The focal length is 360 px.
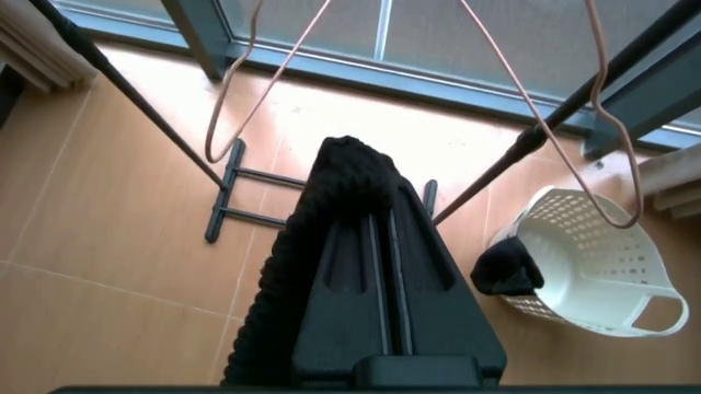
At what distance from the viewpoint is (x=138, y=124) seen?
4.433 feet

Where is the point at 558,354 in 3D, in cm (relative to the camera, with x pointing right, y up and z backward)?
(69.0, -52.0, -117.5)

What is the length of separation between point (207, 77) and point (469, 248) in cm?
118.7

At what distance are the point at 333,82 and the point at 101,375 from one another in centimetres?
127.0

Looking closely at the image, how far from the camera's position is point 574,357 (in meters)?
1.174

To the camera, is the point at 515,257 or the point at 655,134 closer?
the point at 515,257

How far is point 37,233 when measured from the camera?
1.238m

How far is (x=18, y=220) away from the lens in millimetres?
1247

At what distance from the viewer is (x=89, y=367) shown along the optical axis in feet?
3.714

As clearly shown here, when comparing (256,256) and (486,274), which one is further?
(256,256)

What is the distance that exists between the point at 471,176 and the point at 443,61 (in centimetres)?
42.5

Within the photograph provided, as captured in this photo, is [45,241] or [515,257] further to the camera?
[45,241]

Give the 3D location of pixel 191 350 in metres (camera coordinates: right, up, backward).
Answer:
(-0.514, -0.498, -1.149)

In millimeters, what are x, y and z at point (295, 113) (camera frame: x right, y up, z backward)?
(-207, 321, -1361)

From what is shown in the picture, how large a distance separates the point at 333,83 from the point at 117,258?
39.31 inches

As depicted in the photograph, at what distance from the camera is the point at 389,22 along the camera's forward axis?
1.140 meters

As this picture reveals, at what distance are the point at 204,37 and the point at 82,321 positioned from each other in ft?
3.374

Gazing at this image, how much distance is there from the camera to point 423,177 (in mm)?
1310

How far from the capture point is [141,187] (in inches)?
50.71

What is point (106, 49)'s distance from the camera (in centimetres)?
143.1

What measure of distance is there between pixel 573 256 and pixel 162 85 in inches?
64.51
